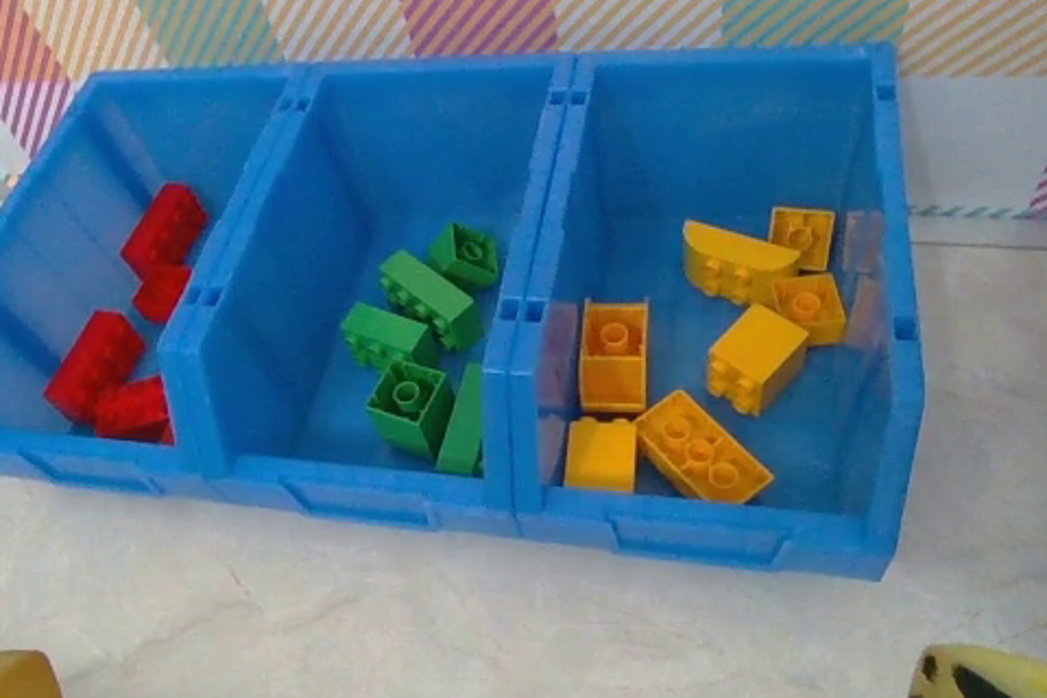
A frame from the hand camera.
If you moved each item into the custom-cut foam slot meant for the other, which would refuse to go in, the blue plastic three-compartment bin at pixel x=328, y=166 or the green lego at pixel x=408, y=406? Answer: the blue plastic three-compartment bin
If the image were rotated 180 degrees, which side of the green lego at pixel x=408, y=406 would the red lego at pixel x=103, y=356 be on, right or left? Answer: right
If this camera image were flipped horizontally twice, which side of the green lego at pixel x=408, y=406 would the red lego at pixel x=103, y=356 be on: left or right? Answer: left
Which one would leave less free room on a small plate if set down on it, the blue plastic three-compartment bin at pixel x=328, y=166 or the green lego at pixel x=408, y=406? Answer: the blue plastic three-compartment bin
